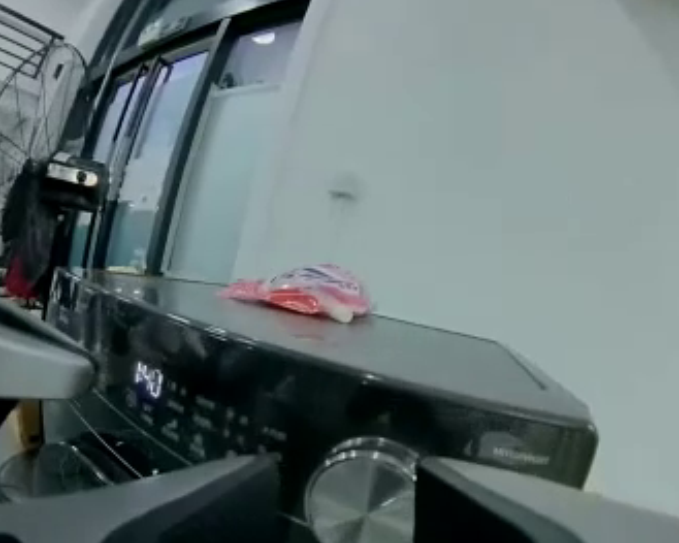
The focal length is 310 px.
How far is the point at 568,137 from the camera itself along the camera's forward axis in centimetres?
80.6

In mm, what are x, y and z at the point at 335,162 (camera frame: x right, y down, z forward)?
(-15, -388, 1081)

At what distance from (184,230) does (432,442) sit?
195.3 cm

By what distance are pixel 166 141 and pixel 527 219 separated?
88.64 inches

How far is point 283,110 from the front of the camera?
120.2cm

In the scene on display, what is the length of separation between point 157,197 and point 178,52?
1246 millimetres

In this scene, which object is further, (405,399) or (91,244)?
(91,244)

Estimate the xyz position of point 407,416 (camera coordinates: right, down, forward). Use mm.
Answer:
(29, 62, 122)

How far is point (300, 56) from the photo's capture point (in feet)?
4.008

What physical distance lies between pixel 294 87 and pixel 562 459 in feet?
4.635

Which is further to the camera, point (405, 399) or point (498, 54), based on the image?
point (498, 54)

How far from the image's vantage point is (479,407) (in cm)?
11.7

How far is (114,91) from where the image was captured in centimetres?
248.7

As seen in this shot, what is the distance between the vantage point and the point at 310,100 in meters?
1.163

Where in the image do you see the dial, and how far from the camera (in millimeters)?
(362, 510), 108 millimeters

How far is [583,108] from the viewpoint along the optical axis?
79.7cm

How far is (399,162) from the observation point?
995 millimetres

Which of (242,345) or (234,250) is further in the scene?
(234,250)
